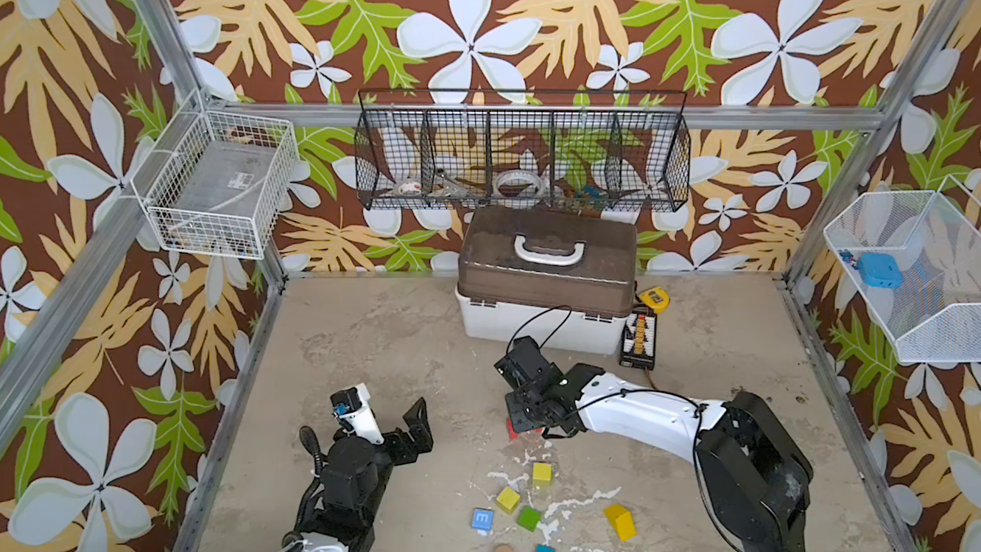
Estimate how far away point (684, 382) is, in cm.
105.3
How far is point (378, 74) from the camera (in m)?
0.904
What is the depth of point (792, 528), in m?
0.555
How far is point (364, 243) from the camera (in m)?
1.199
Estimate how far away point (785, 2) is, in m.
0.820
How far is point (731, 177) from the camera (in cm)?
107.2
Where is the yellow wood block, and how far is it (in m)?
(622, 521), 0.866 m
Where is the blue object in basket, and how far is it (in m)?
(880, 270), 0.869 m
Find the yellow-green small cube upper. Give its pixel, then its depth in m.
(543, 473), 0.909 m
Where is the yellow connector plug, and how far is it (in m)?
(655, 297), 1.159 m
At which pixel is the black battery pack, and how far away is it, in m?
(638, 350), 1.076 m
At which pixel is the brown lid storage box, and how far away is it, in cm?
(566, 280), 92.7 cm
